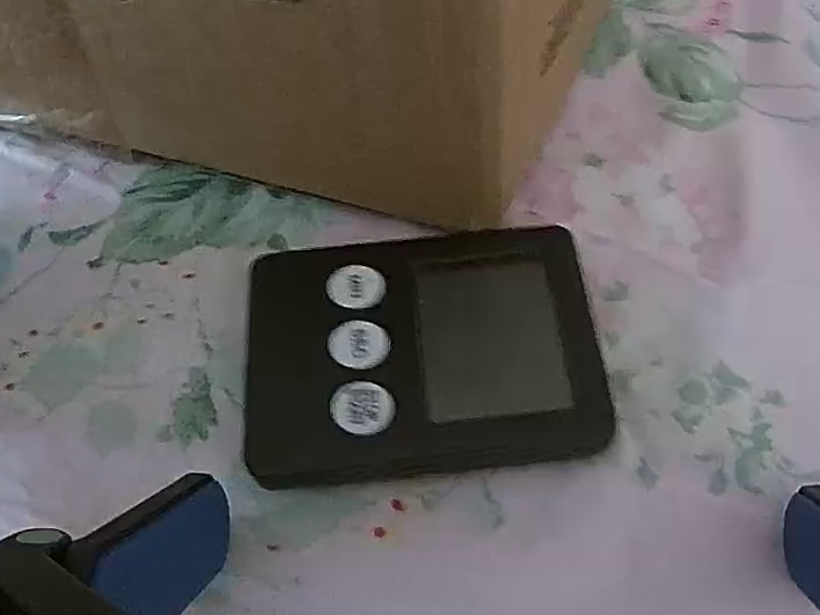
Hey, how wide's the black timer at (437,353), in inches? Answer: I'd estimate 3 in.
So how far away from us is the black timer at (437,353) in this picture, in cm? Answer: That's 16 cm.
